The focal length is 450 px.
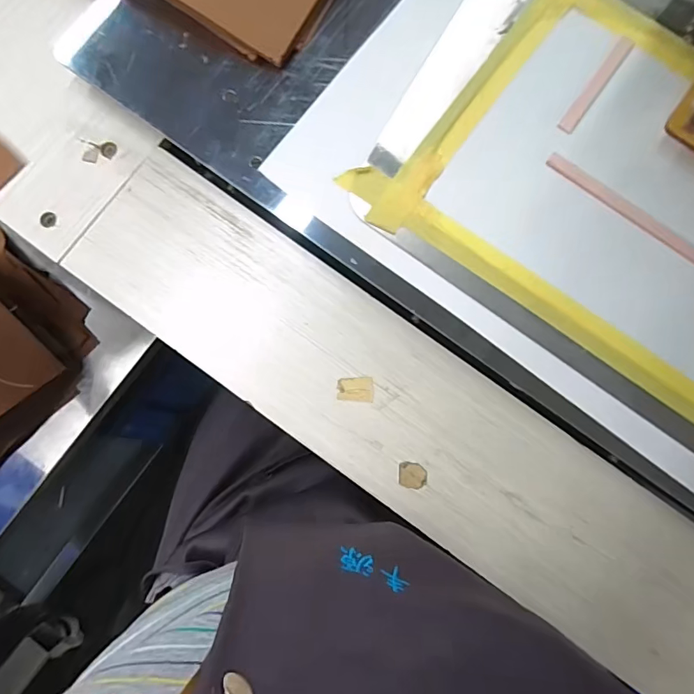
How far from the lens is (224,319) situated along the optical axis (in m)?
0.320

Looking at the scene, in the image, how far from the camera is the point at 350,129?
32.0 cm

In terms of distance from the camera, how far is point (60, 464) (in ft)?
1.800

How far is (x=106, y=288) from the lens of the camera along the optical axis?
322 millimetres

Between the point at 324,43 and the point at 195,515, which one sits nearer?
the point at 324,43

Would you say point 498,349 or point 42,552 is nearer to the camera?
point 498,349

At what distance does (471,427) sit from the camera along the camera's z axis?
0.316 metres

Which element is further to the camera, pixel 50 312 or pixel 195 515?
pixel 50 312

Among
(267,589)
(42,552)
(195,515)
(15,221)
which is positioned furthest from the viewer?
(42,552)

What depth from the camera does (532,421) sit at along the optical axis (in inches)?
12.43

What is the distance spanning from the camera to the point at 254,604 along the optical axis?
18.4 cm

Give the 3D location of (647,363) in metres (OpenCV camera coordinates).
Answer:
(0.196, 0.011, 0.295)

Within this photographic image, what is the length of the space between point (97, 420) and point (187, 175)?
1.222ft

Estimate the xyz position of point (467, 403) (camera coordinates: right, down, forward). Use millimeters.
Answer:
(85, 40, 317)

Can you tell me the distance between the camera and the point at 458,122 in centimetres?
32.2

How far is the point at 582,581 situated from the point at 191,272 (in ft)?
1.123

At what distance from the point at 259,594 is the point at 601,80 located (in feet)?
1.300

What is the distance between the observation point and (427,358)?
31.9 cm

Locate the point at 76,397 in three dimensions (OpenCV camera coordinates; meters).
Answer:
(-0.331, 0.062, 0.552)

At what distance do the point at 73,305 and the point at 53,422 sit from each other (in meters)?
0.144

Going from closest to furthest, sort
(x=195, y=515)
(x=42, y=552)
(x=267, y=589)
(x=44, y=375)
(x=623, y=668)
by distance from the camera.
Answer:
(x=267, y=589) → (x=623, y=668) → (x=195, y=515) → (x=44, y=375) → (x=42, y=552)

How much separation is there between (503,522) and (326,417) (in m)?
0.139

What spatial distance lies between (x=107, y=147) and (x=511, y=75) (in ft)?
0.993
